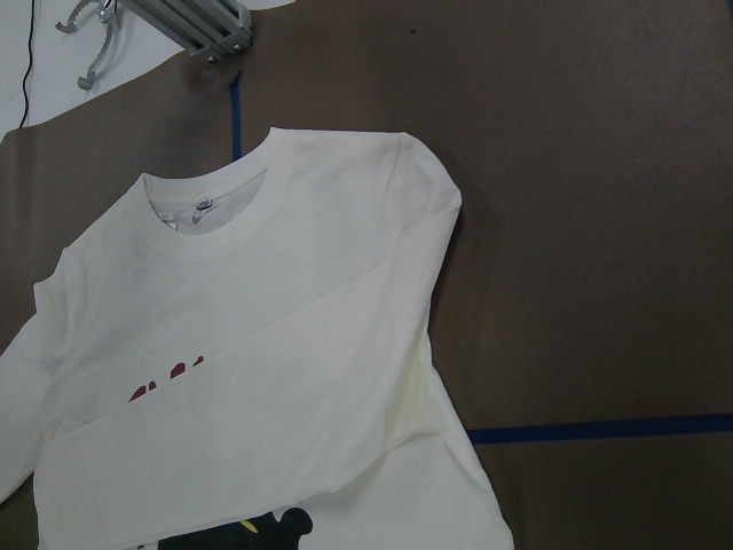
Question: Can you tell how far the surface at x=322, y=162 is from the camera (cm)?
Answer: 46.0

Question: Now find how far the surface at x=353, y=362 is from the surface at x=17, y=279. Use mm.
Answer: 460

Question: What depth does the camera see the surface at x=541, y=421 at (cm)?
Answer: 34.7

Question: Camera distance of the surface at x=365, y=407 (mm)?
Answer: 402

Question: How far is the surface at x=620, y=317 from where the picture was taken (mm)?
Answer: 337

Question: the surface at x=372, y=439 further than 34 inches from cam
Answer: No.

